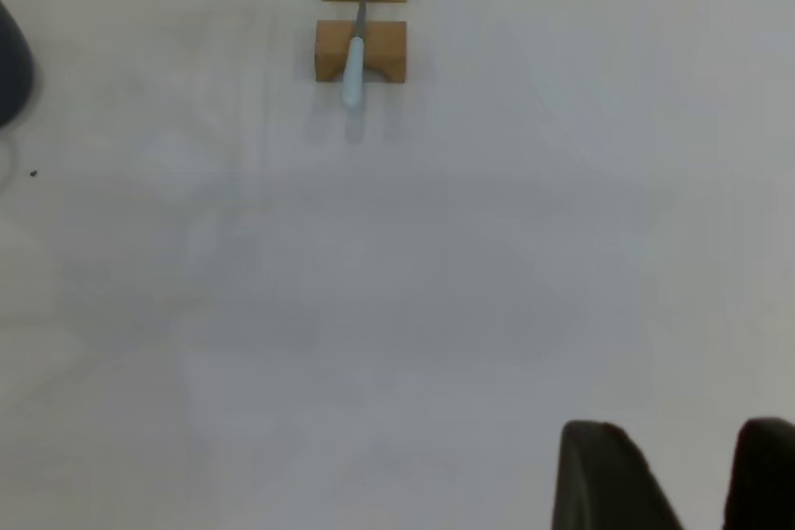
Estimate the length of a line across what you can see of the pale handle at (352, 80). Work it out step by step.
Physical size ≈ 4.7 cm
Opposite edges: (351, 108), (354, 38)
Apparent size = √((354 − 351)² + (108 − 38)²) = 70 px
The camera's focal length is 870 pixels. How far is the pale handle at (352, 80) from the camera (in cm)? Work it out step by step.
Depth = focal length × physical size / apparent size = 870 × 4.7 / 70 = 58.4 cm
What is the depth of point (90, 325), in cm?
50.6
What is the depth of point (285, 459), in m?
0.47
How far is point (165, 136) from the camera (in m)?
0.57
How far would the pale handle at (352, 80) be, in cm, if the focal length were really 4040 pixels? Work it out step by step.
Depth = focal length × physical size / apparent size = 4040 × 4.7 / 70 = 271.3 cm
